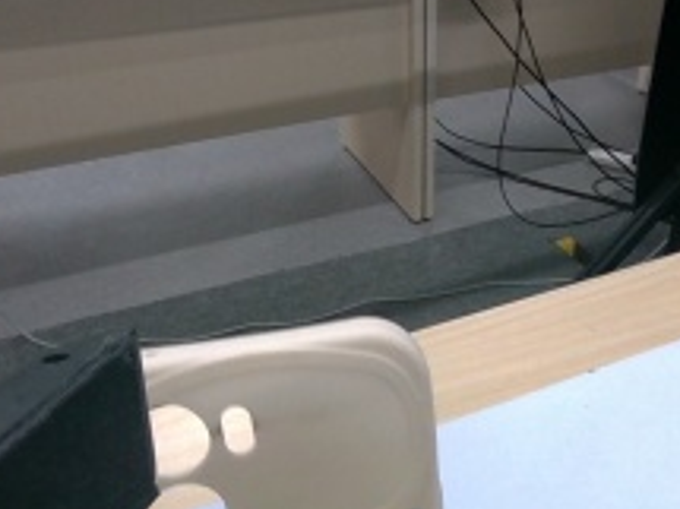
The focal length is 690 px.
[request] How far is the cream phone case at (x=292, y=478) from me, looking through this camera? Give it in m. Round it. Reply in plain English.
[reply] Measured from the camera, the cream phone case at (x=292, y=478) is 0.17 metres away.
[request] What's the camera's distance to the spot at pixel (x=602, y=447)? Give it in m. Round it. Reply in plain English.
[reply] From the lens, the spot at pixel (x=602, y=447) is about 0.33 metres away.
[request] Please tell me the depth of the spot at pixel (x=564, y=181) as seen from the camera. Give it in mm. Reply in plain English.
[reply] The depth of the spot at pixel (x=564, y=181) is 1974 millimetres.
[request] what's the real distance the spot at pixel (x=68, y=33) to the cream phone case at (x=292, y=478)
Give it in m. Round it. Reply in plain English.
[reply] Straight-line distance, the spot at pixel (x=68, y=33) to the cream phone case at (x=292, y=478): 1.44 metres.
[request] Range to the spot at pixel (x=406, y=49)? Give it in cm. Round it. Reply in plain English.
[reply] Along the camera's viewing axis, the spot at pixel (x=406, y=49) is 161 centimetres out.
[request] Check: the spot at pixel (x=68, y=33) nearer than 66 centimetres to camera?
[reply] No.
